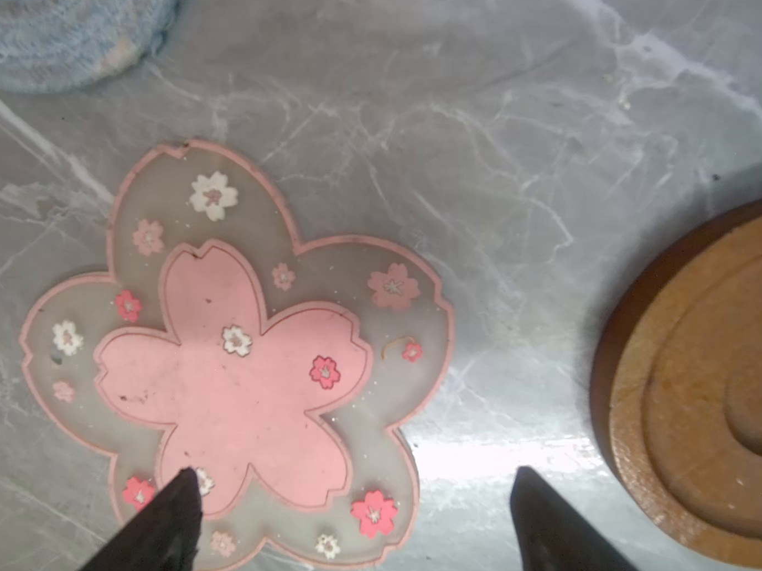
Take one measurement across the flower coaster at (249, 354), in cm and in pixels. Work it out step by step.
True size: about 14.0 cm
Opposite edges: (67, 280), (417, 475)
Apparent size = sqrt((417 - 67)^2 + (475 - 280)^2) = 401 px
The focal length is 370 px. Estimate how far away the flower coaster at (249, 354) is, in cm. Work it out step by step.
Distance from the camera = focal length * true size / apparent size = 370 * 14.0 / 401 = 12.9 cm
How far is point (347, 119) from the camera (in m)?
0.111
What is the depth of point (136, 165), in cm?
12.0
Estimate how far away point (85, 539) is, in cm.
15.6
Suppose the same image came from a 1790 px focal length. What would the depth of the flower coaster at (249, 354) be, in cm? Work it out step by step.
Distance from the camera = focal length * true size / apparent size = 1790 * 14.0 / 401 = 62.5 cm
